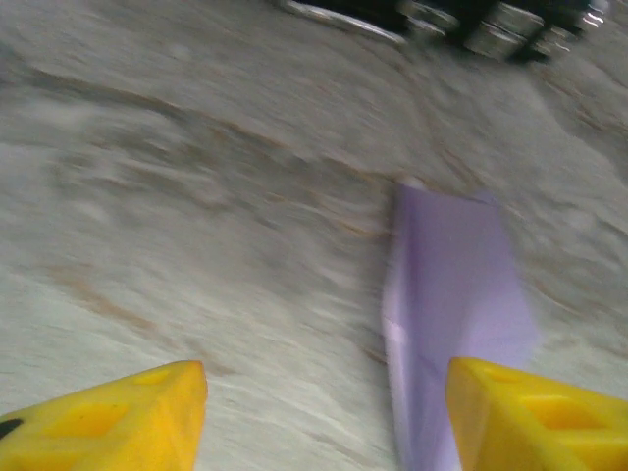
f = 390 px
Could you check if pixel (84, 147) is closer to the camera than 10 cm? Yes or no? No.
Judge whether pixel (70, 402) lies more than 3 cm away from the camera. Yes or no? Yes.
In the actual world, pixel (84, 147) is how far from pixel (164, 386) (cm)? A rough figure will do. About 21 cm, straight-line.
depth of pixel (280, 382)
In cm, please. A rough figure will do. Its depth is about 23 cm.
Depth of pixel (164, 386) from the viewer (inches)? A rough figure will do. It's roughly 3 in from the lens.
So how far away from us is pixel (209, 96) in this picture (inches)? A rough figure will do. 10 in.
